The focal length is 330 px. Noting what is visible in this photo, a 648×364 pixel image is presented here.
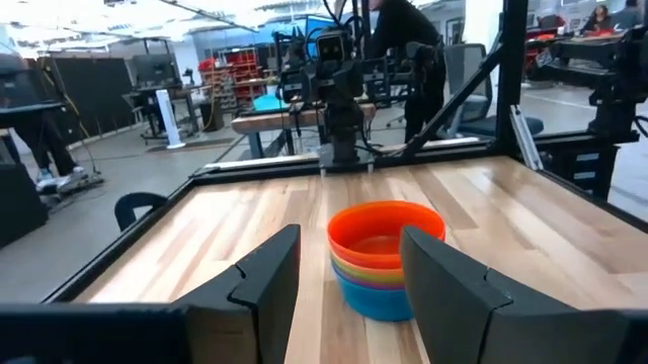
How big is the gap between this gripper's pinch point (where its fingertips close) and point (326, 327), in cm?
25.2

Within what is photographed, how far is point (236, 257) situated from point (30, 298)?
2.206 metres

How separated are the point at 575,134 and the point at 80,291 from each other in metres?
0.987

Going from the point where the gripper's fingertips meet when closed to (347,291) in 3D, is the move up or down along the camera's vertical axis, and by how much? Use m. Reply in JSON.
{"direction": "down", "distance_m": 0.085}

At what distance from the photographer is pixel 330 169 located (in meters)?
0.738

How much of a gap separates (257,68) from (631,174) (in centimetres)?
454.0

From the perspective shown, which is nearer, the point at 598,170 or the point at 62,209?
the point at 598,170

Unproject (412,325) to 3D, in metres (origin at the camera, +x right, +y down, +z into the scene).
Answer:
(0.084, 0.137, 0.318)

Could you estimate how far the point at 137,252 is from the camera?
51.0 centimetres

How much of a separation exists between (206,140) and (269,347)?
546.3 cm

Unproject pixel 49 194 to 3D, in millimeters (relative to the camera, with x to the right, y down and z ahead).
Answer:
(-2949, 104, 3453)

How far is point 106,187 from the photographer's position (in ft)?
12.036

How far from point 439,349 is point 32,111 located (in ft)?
14.484

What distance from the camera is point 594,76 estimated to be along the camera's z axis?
29.15 inches

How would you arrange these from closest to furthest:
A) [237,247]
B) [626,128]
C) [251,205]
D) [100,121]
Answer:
[237,247]
[251,205]
[626,128]
[100,121]

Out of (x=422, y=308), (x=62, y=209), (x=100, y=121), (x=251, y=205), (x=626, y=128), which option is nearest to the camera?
(x=422, y=308)

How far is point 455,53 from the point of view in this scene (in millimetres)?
2216

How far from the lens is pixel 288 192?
2.214 feet

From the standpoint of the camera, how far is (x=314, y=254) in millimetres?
452

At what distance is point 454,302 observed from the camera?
69 millimetres

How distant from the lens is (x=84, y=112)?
468.9cm

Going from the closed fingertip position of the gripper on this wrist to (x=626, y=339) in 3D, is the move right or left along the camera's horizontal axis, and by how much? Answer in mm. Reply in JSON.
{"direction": "right", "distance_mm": 22}

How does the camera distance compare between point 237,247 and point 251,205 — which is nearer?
point 237,247

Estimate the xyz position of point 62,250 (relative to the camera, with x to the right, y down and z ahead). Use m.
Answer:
(-1.957, 0.485, 2.406)

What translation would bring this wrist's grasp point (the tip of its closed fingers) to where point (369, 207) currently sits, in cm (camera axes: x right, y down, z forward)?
(3.9, 0.7, 27.0)

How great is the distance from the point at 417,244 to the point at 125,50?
6.097 m

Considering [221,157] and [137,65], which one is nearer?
[221,157]
